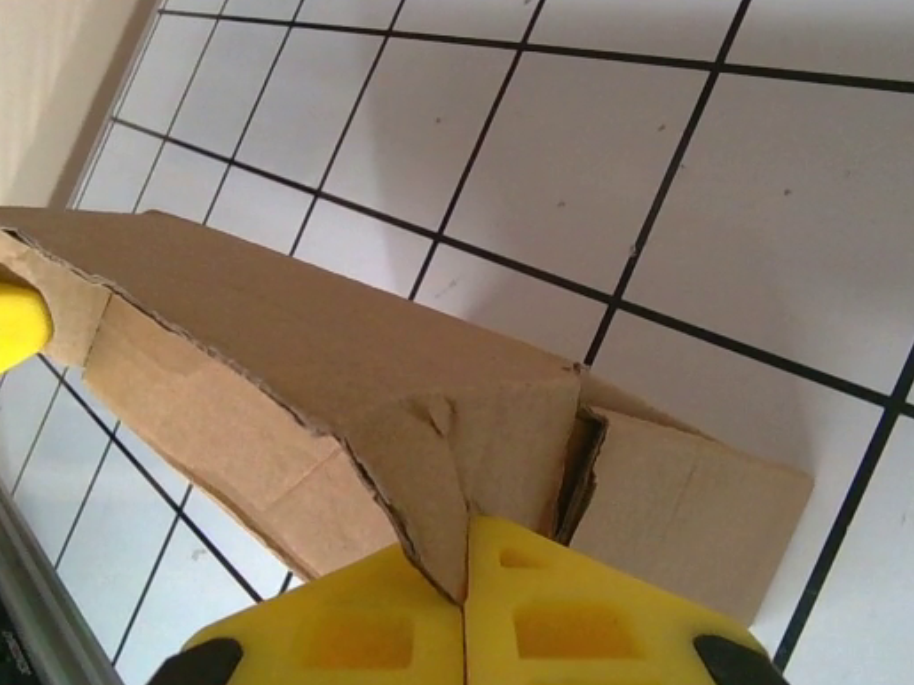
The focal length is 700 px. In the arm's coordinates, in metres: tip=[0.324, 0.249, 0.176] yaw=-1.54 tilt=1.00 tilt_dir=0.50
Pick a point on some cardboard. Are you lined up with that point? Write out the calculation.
Cardboard: pixel (355, 419)
Spot straight below the gripper: (745, 573)
Gap right in the image ~ 0.011 m (measured parallel to the ground, though from here the point appears left of the landing spot)
Gap up in the image ~ 0.012 m
Image right, in the arm's axes = (cos(yaw), sin(yaw)) = (cos(-1.54), sin(-1.54)) = (0.031, -1.000)
Image up, in the arm's axes = (-sin(yaw), cos(yaw)) = (1.000, 0.031)
Move = gap right * image right + gap up * image up = 0.011 * (0.031, -1.000) + 0.012 * (1.000, 0.031) = (0.012, -0.011) m
Goal = tip + move = (0.324, 0.249) + (0.012, -0.011) = (0.336, 0.238) m
Distance to move = sqrt(0.012**2 + (-0.011)**2) = 0.016 m
Lined up (within 0.02 m)? 0.016 < 0.02, so yes
